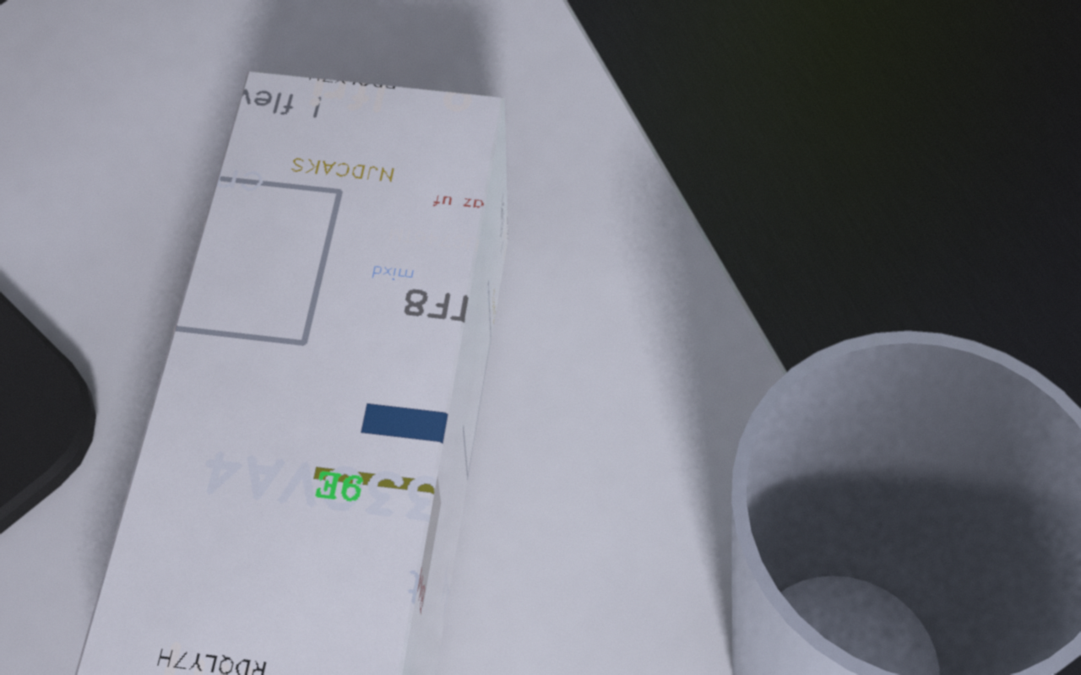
Q: What distance separates the point at x=191, y=617 from the point at x=853, y=561 (cm)? Roughly is fine.
A: 18
Q: Depth of the point at x=404, y=487 from the viewer (cm)? Roughly is fine.
A: 36
Q: What depth would a depth sensor at the camera report for the point at x=191, y=617 (cm)? Roughly is fine.
A: 35
Q: I'm checking: the point at x=215, y=253 further than 87 centimeters from the camera? Yes or no?
A: no
